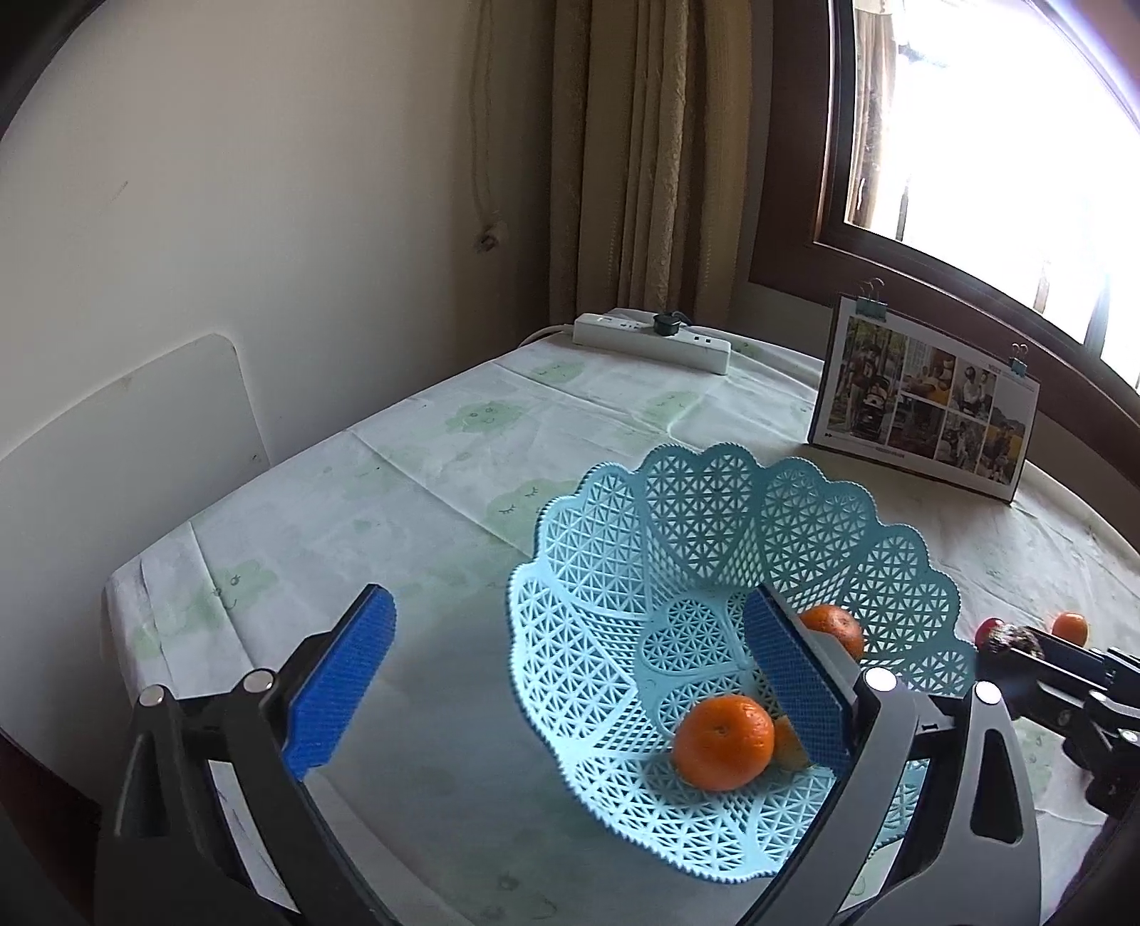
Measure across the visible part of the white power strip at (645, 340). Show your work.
Actual span ≈ 18.5 cm
Edge pixels: (573, 325), (729, 358)
Span in pixels = √((729 - 573)² + (358 - 325)²) = 159 px
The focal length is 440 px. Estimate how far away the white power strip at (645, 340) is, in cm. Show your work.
Distance from the camera = focal length × actual span / span in pixels = 440 × 18.5 / 159 = 51.2 cm
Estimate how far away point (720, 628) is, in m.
0.198
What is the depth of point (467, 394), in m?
0.391
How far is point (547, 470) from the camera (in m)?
0.304
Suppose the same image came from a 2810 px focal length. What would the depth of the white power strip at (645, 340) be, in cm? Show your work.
Distance from the camera = focal length × actual span / span in pixels = 2810 × 18.5 / 159 = 326.9 cm
